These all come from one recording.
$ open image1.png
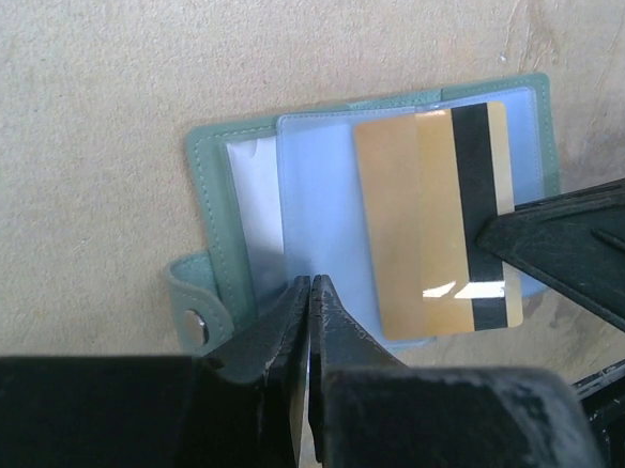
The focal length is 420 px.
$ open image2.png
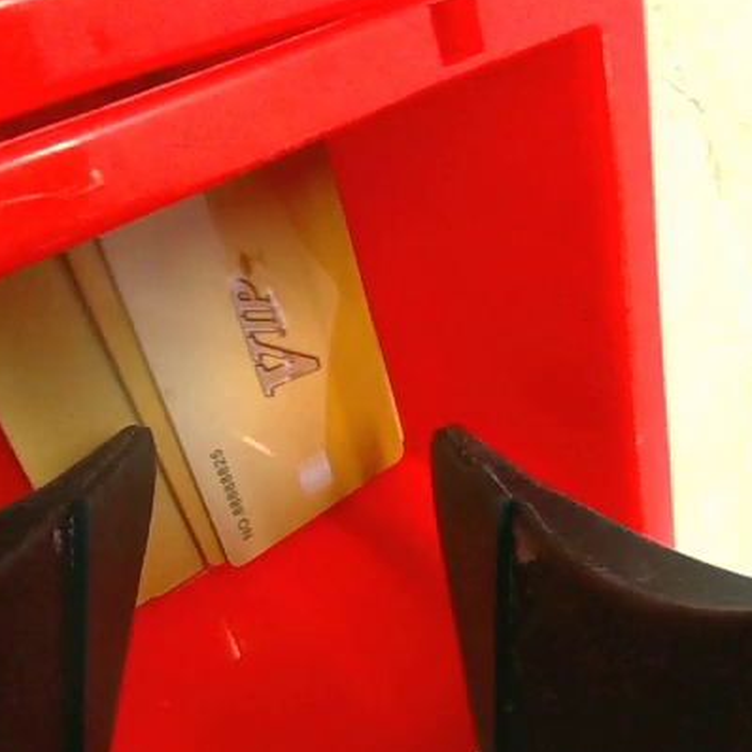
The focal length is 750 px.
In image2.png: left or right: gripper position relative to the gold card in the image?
right
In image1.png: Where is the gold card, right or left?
right
